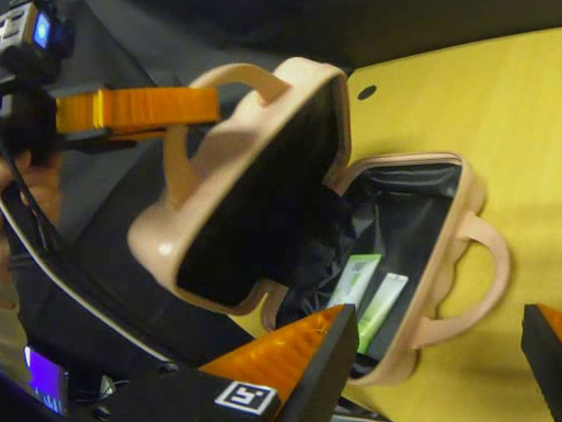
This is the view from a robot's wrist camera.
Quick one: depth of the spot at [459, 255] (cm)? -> About 34.8 cm from the camera.
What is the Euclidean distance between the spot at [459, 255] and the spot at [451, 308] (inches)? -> Close to 2.8 in.
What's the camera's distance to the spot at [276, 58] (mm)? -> 972 mm.
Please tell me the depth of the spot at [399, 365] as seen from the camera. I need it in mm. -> Its depth is about 317 mm.
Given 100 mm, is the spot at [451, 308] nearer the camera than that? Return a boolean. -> false
